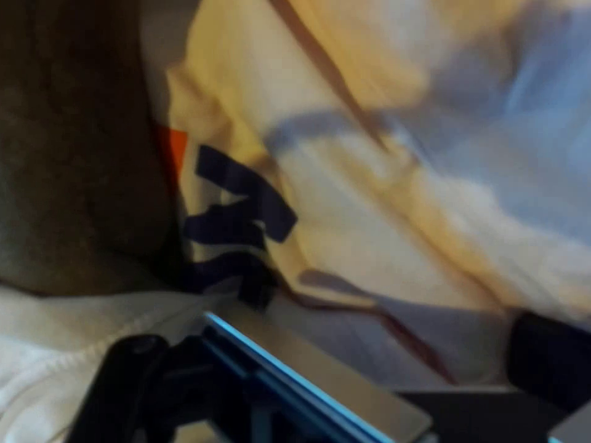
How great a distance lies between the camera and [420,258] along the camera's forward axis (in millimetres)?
120

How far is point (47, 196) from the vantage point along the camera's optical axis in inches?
5.56

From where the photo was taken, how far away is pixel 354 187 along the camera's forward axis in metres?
0.12

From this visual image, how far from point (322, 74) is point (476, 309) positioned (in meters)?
0.07

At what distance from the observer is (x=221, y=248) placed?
0.490 ft

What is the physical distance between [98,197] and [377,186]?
89mm

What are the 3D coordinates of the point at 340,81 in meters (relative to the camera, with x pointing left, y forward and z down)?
(-0.011, 0.116, -0.036)

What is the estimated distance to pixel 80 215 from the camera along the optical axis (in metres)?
0.15

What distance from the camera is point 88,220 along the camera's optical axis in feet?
0.48

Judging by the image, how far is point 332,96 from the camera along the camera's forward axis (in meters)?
0.12

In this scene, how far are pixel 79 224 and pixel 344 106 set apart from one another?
92 mm

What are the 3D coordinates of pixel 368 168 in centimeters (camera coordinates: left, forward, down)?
(-1.9, 11.8, -1.4)

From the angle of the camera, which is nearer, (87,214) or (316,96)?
(316,96)

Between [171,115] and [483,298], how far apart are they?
0.11 m

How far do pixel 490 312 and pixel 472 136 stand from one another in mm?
47

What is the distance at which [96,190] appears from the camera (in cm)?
14.6

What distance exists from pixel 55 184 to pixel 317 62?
0.09m

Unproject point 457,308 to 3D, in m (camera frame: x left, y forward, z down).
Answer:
(-0.043, 0.120, 0.023)

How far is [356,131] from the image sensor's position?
116mm
